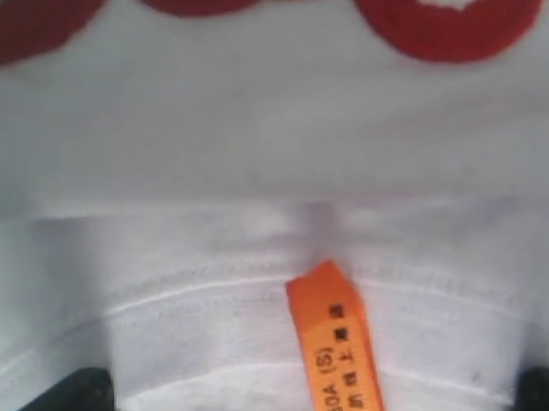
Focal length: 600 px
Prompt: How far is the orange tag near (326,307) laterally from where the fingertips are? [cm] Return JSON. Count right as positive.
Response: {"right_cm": 0.2}

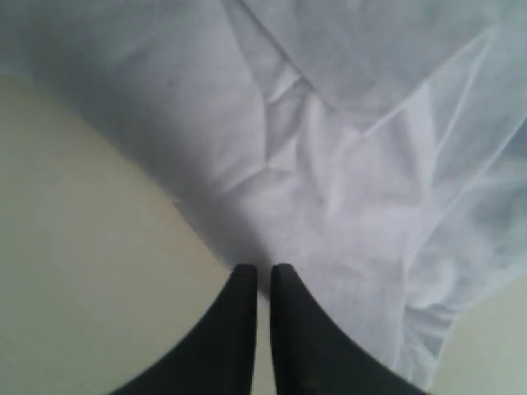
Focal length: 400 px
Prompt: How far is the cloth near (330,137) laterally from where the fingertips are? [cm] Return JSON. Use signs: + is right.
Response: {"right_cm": 2.6}

